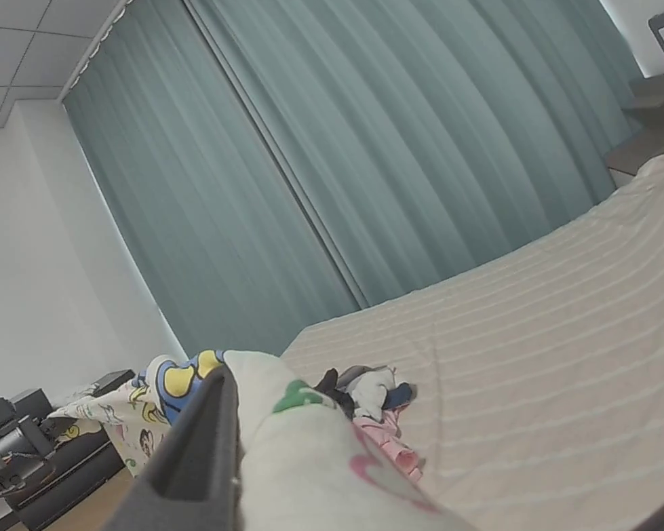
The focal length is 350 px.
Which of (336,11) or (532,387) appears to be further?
(336,11)

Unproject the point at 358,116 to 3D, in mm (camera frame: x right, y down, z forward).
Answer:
(151, -706, 1623)

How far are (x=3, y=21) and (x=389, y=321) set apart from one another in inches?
107.90

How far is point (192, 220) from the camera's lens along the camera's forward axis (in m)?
2.185

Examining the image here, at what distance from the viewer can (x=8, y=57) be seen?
1433mm

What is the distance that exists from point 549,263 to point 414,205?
730mm

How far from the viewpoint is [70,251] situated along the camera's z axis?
2.124 m

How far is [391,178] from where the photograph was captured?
66.74 inches

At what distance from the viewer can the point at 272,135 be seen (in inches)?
70.23

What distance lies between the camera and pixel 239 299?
7.462ft

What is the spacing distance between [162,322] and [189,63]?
196.5 centimetres

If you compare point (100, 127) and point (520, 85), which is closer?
point (520, 85)

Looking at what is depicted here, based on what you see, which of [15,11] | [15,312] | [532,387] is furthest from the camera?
[15,312]

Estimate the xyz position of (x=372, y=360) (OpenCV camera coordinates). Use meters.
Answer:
(0.141, 0.318, 1.222)

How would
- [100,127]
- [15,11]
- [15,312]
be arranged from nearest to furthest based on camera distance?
[15,11]
[15,312]
[100,127]

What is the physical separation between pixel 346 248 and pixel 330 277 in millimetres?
192

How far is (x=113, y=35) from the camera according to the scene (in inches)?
73.55

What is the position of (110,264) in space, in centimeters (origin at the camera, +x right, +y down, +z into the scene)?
(-165.8, 5.4, 234.1)

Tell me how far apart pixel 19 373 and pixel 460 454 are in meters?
2.631

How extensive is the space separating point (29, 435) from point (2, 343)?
2.435 m

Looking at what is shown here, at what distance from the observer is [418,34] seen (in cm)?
139.3

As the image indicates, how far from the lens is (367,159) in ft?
5.557

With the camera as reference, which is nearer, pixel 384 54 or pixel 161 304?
pixel 384 54
